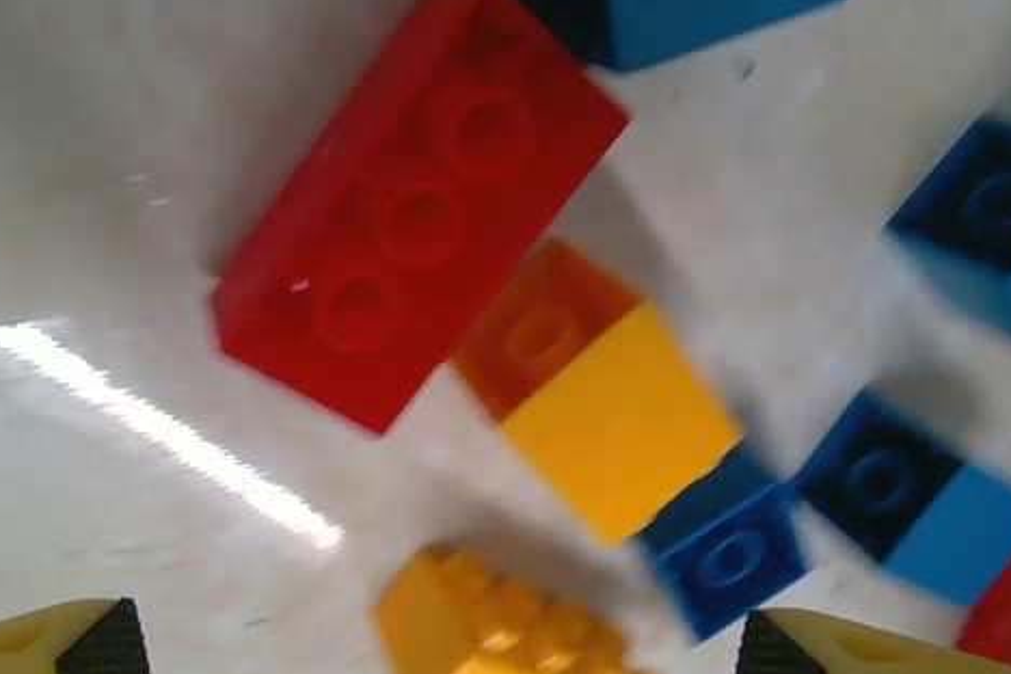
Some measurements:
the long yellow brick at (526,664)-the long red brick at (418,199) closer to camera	The long red brick
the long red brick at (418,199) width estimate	35 millimetres
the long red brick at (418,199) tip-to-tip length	63 millimetres
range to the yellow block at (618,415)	139 millimetres
